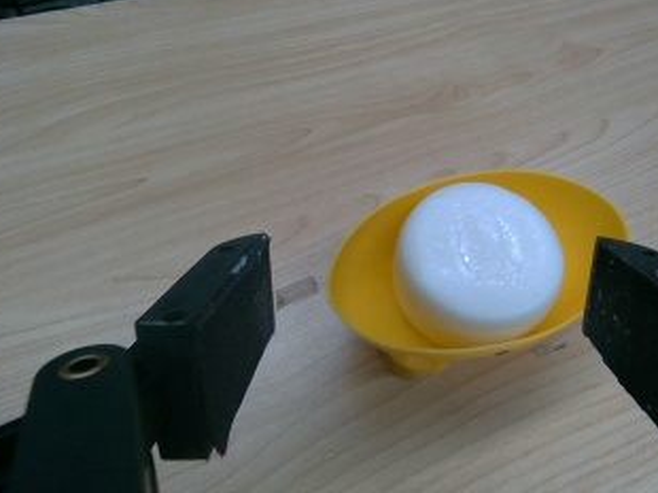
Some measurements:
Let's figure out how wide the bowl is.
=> 7.4 cm
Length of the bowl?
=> 12.5 cm
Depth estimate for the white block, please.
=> 16.9 cm
